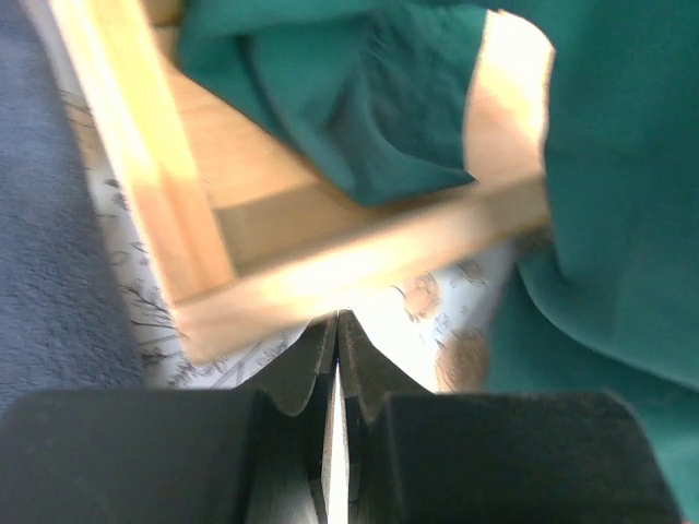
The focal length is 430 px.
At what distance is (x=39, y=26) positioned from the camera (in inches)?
4.78

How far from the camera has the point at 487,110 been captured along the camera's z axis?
0.19 metres

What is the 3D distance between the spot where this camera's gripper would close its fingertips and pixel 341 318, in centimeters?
1.9

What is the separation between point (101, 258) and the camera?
0.423ft

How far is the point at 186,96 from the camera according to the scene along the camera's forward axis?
143mm

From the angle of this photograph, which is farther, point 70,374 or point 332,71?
point 332,71

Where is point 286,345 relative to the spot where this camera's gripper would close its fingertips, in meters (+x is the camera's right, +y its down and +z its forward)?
(-0.019, 0.012, 0.011)

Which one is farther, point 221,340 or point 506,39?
point 506,39

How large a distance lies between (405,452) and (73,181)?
0.422ft

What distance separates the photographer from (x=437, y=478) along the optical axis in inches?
1.17

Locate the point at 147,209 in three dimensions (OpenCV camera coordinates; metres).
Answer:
(-0.049, -0.014, 0.108)

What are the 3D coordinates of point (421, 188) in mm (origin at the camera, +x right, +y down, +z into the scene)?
(30, -29, 159)

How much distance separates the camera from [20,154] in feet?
0.37

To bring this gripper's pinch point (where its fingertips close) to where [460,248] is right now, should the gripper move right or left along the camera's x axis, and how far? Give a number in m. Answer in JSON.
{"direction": "right", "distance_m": 0.040}

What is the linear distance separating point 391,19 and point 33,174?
0.442ft

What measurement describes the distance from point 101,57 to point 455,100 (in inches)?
5.19

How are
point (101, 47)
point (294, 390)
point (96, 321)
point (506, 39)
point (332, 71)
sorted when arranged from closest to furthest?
point (294, 390) → point (101, 47) → point (96, 321) → point (332, 71) → point (506, 39)

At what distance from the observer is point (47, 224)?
11.7cm

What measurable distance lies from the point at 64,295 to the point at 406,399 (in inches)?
4.70

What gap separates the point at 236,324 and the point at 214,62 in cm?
8.9

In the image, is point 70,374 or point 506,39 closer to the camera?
point 70,374

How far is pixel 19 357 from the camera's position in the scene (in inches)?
4.52

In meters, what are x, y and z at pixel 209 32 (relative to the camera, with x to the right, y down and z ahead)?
(-0.040, -0.070, 0.128)

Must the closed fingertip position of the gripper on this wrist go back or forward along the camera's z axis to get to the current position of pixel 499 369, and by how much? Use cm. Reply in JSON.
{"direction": "forward", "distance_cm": 3.8}

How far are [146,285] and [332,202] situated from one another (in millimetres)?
72

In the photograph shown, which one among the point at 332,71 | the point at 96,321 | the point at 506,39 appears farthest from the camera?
the point at 506,39

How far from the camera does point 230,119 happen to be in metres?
0.15
